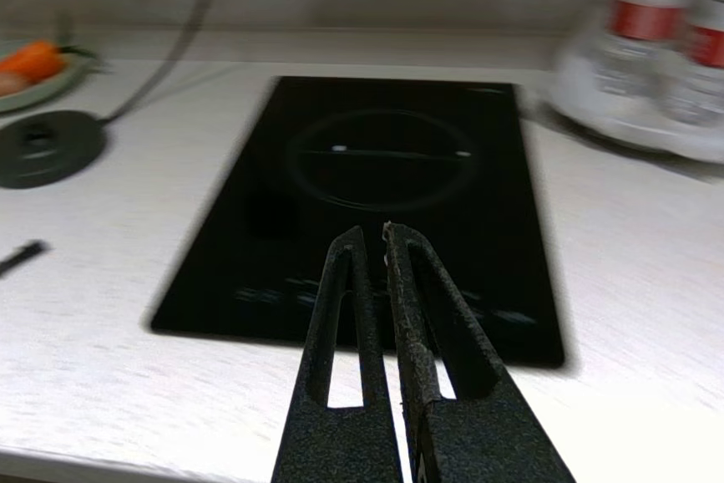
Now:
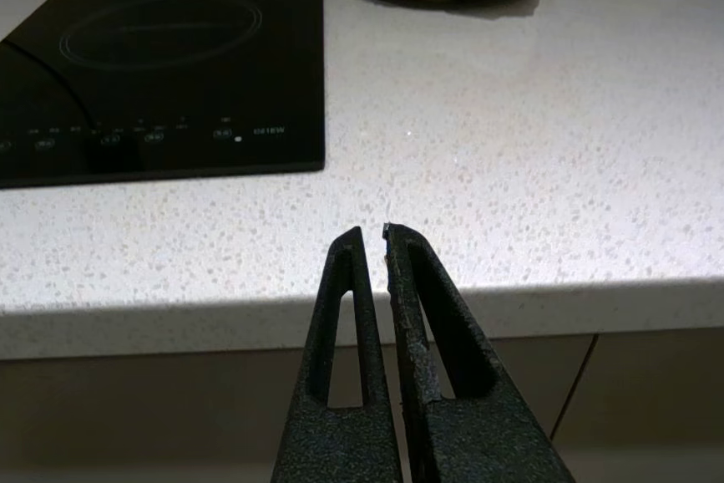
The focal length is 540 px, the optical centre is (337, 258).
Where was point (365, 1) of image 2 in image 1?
[571, 138]
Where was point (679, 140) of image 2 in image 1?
out of view
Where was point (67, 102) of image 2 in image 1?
[314, 245]
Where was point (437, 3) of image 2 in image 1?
[648, 154]
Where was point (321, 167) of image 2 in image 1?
[563, 366]
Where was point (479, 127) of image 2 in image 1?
[715, 338]
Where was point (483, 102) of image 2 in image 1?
[715, 303]
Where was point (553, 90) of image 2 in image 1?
out of view
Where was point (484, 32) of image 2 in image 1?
[701, 199]
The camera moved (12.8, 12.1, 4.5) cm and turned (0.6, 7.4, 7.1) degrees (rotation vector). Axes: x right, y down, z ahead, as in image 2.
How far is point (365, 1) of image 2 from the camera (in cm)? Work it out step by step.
Same point in image 1: (571, 138)
Lens distortion: small
Corrected for the turn = (571, 138) rotated by (-0.6, -7.4, -7.1) degrees = (477, 127)
Disparity in y = 127 - 1 = 126 px
Pixels from centre = 127 - 258 = -131 px
Depth = (focal length × move down - pixels from centre × move ahead) / disparity = (540 × 12.1 - (-131) × 4.5) / 126 = (6534 - (-589.5)) / 126 = 7123.5 / 126 = 56.5 cm
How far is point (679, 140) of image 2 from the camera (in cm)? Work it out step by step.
Same point in image 1: out of view, so can't triangulate
Depth by eye ≈ 34.7 cm
